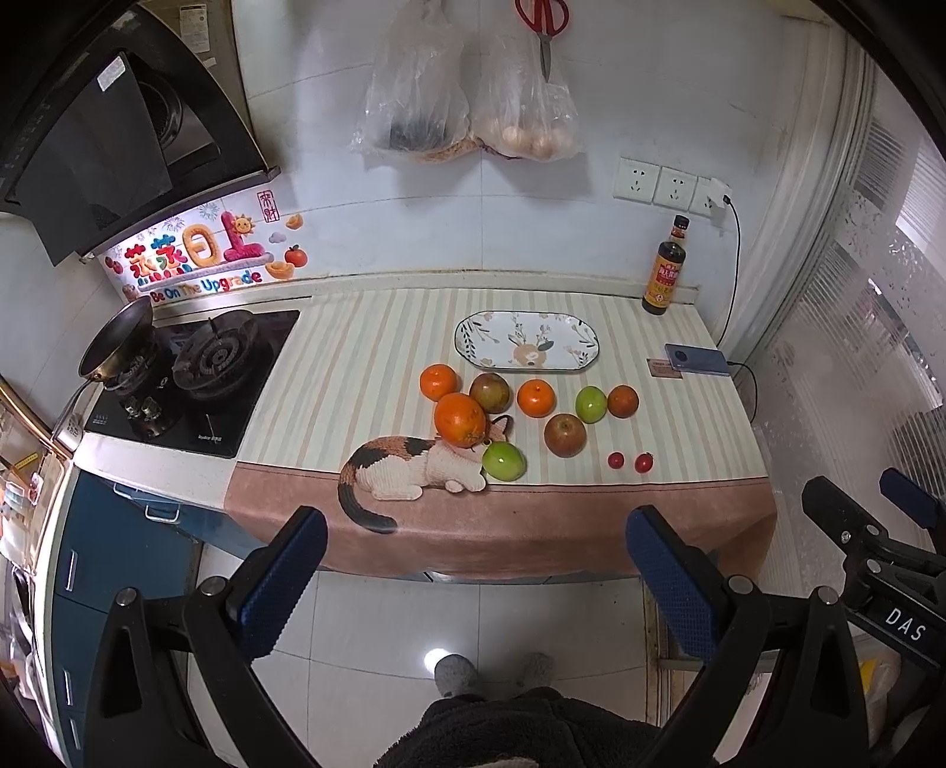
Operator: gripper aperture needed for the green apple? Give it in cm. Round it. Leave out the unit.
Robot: 6
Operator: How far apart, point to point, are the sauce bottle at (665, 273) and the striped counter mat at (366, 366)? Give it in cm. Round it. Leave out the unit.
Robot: 65
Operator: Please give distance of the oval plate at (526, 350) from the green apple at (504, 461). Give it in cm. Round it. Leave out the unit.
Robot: 26
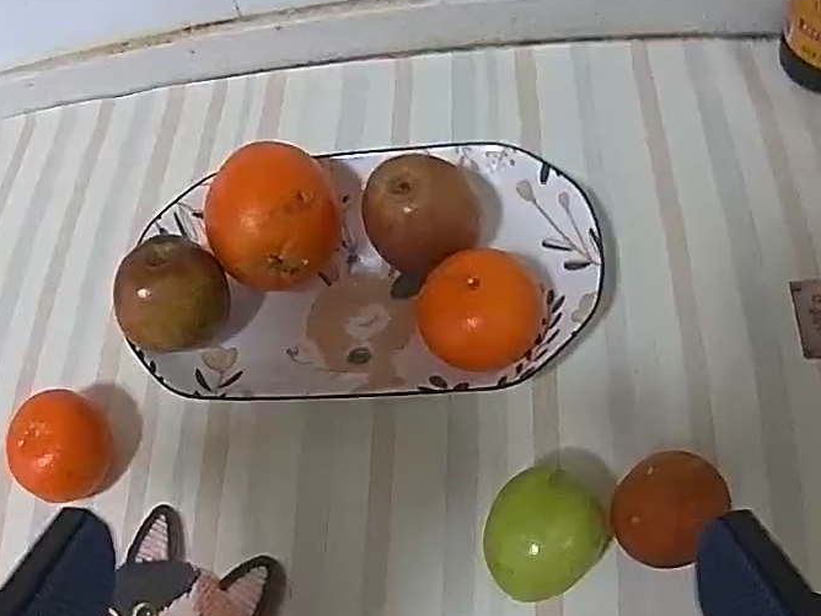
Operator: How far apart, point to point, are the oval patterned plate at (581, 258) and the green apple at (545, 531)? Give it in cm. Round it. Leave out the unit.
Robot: 16
